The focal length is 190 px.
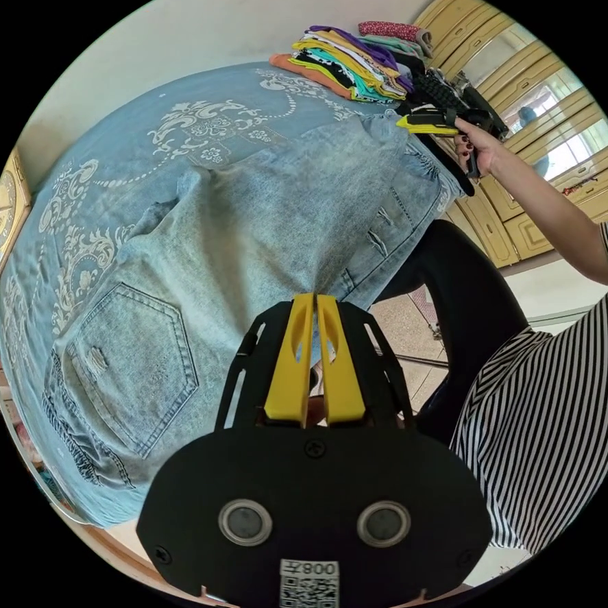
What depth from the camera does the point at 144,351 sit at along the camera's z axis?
0.652 ft

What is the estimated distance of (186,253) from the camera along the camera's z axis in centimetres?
21.2

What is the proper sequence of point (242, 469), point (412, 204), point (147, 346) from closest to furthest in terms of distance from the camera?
point (242, 469) < point (147, 346) < point (412, 204)

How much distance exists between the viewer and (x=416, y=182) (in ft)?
1.252

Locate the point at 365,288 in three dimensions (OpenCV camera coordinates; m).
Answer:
(0.095, -0.025, 0.292)

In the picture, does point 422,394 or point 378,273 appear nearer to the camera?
point 378,273

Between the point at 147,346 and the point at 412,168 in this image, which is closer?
the point at 147,346

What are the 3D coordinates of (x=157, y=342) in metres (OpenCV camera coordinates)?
(-0.192, 0.049, 0.209)

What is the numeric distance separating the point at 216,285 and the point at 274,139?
353mm

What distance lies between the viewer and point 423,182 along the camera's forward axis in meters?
0.387

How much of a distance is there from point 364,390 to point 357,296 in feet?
0.762

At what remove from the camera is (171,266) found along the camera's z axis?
209 millimetres

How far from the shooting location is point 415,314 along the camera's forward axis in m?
1.006

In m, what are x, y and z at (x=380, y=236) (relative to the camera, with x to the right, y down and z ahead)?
(0.134, -0.119, 0.311)

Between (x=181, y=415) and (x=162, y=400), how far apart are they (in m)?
0.032

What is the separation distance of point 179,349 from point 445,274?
1.693 feet

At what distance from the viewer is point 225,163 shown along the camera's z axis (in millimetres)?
294

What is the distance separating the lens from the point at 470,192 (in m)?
0.406

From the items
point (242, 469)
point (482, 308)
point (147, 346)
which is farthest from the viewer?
point (482, 308)

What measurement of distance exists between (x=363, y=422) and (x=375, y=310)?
94.9 cm

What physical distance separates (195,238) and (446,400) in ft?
1.573

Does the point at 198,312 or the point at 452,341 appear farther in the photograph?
the point at 452,341

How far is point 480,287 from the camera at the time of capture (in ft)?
0.957
